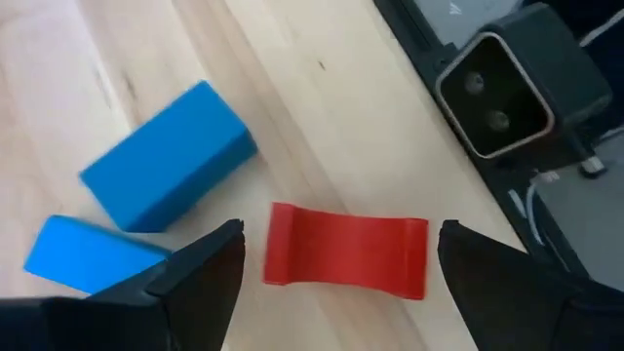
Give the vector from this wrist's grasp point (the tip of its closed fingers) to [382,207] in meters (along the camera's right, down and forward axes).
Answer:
(0.022, -0.006, 0.040)

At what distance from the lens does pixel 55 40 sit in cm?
15.8

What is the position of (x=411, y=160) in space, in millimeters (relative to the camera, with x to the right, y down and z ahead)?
(47, -9, 154)

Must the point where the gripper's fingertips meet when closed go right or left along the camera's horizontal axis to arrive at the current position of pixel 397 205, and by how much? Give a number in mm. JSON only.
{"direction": "right", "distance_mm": 29}

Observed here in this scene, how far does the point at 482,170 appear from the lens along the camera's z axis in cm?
15.1

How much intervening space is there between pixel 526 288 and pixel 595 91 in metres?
0.08

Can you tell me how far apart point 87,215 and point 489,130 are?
0.593 ft

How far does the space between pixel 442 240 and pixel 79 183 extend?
0.16 metres

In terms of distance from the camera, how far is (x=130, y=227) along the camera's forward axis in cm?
11.7

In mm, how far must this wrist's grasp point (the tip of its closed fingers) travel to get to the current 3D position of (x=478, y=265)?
43

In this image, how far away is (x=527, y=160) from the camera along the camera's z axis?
0.13 m

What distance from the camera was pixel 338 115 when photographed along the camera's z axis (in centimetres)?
15.7

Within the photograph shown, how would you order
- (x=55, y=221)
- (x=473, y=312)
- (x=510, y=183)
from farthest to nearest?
(x=510, y=183)
(x=55, y=221)
(x=473, y=312)

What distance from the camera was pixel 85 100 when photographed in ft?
0.50

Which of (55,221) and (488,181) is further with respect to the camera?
(488,181)

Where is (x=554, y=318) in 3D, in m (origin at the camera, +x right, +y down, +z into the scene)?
(0.046, 0.027, 0.060)

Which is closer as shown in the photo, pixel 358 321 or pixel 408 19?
pixel 358 321

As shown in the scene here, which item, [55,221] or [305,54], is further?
[305,54]

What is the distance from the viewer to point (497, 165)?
0.15m

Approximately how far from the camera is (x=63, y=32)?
0.16 m

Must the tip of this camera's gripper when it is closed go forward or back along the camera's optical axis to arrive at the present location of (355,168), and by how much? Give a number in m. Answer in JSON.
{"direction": "forward", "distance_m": 0.043}

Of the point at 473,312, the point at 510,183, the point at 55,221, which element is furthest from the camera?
the point at 510,183

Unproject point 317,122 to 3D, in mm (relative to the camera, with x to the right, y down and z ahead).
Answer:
(1, -28, 156)

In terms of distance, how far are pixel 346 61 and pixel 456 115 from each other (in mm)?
61

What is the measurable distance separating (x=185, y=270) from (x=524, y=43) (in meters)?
0.13

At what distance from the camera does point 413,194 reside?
0.15 meters

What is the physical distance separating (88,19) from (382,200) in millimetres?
176
